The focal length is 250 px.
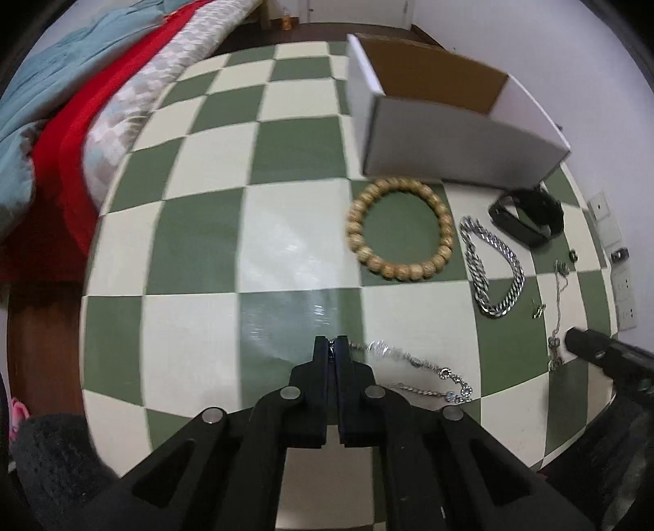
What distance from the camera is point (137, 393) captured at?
4.80 inches

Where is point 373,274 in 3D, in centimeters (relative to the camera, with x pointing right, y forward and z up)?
(2.7, 15.2, 0.2)

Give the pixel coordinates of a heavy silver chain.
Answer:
(497, 268)

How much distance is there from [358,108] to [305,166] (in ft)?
0.201

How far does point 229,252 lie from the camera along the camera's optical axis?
154 mm

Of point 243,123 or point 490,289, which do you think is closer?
point 490,289

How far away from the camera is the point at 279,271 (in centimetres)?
15.1

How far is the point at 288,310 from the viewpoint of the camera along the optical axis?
14.5cm

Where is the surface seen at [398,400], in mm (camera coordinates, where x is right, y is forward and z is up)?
(21, 67, -37)

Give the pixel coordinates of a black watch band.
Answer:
(527, 217)

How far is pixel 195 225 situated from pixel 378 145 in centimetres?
13.8

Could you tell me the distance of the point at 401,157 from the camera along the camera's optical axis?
0.154 metres

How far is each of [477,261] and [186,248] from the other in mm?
207

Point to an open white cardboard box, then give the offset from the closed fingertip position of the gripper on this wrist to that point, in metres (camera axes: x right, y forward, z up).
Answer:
[458, 151], offset (0.092, 0.013, 0.124)

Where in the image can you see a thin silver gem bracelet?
(425, 368)

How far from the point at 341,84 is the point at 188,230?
220mm

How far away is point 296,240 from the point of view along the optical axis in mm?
158

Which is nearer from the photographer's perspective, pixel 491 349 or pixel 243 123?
pixel 491 349

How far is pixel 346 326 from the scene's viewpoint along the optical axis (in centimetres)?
14.3

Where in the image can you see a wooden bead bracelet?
[401,227]

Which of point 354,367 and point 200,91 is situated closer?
point 354,367

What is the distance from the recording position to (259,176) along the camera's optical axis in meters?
0.173
